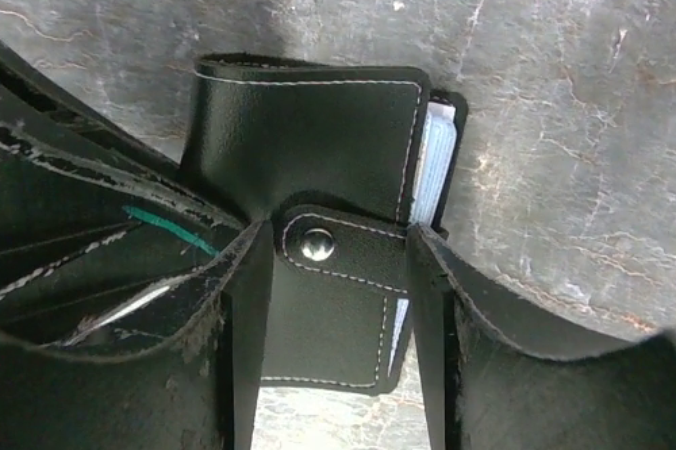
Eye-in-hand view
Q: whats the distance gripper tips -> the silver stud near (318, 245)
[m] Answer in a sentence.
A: The silver stud near (318, 245) is located 0.007 meters from the end effector's fingertips.
